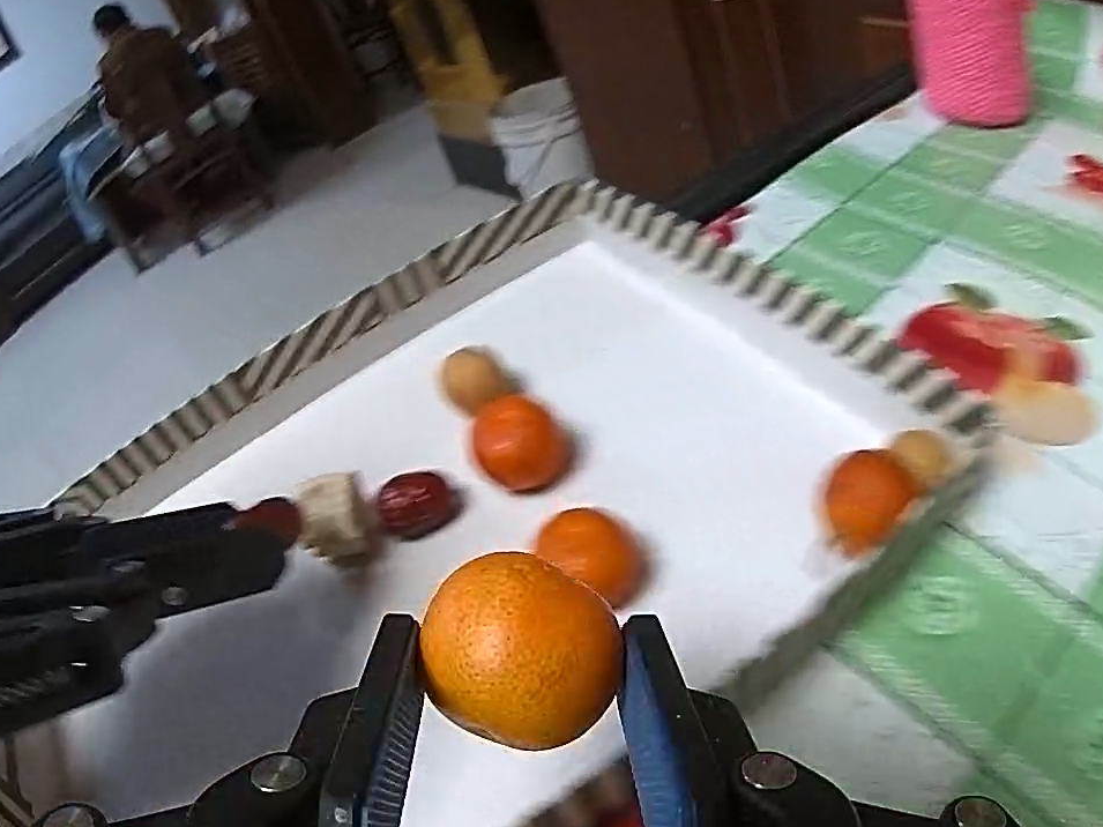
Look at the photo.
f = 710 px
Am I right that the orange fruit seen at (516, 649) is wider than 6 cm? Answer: no
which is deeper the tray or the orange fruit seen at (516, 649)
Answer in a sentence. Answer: For the tray versus the orange fruit seen at (516, 649), the deeper object is the tray.
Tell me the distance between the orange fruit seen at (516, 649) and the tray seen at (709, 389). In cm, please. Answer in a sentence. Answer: The actual distance between the orange fruit seen at (516, 649) and the tray seen at (709, 389) is close to 17.5 cm.
